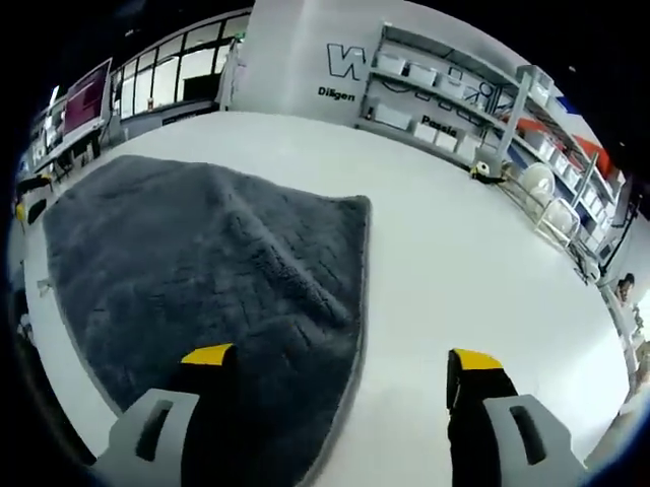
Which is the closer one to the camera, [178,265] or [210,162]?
[178,265]

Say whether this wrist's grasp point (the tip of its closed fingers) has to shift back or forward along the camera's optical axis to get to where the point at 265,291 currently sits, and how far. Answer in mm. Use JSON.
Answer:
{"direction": "forward", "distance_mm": 36}

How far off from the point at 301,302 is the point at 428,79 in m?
2.410

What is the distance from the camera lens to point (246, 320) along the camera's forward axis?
0.141m

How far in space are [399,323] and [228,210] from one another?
0.683 feet

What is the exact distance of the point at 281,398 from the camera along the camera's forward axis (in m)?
0.107

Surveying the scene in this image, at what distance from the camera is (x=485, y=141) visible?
1.956m

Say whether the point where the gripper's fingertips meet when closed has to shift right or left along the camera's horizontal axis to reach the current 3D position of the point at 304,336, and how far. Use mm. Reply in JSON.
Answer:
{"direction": "left", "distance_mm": 34}

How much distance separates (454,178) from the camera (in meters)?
0.647

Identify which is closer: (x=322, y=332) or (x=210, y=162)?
(x=322, y=332)

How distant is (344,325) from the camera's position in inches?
6.08

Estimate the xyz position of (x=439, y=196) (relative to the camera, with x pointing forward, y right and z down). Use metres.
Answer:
(0.440, 0.235, -0.129)

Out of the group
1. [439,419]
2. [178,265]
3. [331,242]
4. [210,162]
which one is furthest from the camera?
[210,162]

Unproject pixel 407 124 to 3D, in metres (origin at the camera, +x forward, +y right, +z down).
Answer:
(1.932, 0.770, -1.394)

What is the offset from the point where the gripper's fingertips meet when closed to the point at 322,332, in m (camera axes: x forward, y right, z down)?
(0.019, -0.021, 0.002)

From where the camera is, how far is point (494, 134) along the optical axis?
1851mm

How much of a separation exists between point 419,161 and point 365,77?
58.92 inches

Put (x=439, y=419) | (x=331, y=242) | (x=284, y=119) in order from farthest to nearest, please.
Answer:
1. (x=284, y=119)
2. (x=331, y=242)
3. (x=439, y=419)

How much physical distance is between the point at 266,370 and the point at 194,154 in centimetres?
46.3

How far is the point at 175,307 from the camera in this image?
129 mm

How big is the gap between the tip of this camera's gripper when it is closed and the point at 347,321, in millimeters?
30

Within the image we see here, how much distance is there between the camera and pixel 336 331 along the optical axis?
0.150 meters

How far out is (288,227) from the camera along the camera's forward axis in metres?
0.226

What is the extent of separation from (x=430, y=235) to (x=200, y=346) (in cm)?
30.4

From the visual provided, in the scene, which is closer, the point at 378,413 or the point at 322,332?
the point at 378,413

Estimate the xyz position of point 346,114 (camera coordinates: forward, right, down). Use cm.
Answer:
(222.6, 12.5, -169.6)

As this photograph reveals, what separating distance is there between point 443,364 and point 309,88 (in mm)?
2873
